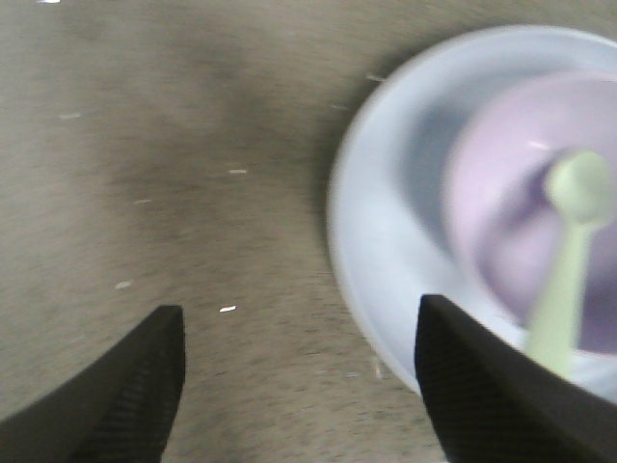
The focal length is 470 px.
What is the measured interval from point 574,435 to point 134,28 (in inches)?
14.10

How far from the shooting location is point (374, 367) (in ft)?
0.944

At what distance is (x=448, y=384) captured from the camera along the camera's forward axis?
0.323 feet

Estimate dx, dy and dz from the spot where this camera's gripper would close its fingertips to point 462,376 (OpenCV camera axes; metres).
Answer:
(0.031, 0.001, -0.029)

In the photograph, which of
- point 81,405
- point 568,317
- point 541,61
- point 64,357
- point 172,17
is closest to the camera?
point 81,405

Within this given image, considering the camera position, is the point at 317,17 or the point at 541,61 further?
the point at 317,17

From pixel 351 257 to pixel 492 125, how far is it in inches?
4.38

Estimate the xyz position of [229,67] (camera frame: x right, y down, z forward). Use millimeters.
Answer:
(-48, -99, 329)

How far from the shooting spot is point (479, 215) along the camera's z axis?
0.928ft

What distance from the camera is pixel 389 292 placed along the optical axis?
0.276 m

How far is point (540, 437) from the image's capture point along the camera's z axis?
0.214ft

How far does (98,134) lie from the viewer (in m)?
0.336

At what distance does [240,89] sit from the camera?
0.325 meters

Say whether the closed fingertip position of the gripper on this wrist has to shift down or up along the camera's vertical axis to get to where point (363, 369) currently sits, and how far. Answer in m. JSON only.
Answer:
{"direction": "down", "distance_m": 0.065}

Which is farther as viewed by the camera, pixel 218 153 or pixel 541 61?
pixel 218 153

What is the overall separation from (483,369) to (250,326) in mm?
231

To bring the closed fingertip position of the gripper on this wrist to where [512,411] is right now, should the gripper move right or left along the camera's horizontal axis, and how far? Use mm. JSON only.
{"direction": "right", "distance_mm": 32}

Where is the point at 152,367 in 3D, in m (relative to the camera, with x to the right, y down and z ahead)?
(-0.029, 0.030, 0.094)

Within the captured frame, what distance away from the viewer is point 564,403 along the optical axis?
0.073 meters

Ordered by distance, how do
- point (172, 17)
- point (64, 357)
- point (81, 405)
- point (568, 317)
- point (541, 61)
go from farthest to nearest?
point (172, 17) → point (64, 357) → point (541, 61) → point (568, 317) → point (81, 405)

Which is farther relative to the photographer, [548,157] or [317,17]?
[317,17]

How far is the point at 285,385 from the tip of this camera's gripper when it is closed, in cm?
18.9

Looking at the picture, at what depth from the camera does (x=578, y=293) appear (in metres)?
0.258

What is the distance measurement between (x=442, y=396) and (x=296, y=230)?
8.19 inches

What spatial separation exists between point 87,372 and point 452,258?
0.237 m

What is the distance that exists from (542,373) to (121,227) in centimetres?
29.1

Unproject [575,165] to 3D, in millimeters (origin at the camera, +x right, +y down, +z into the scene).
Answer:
(158, -27, 277)
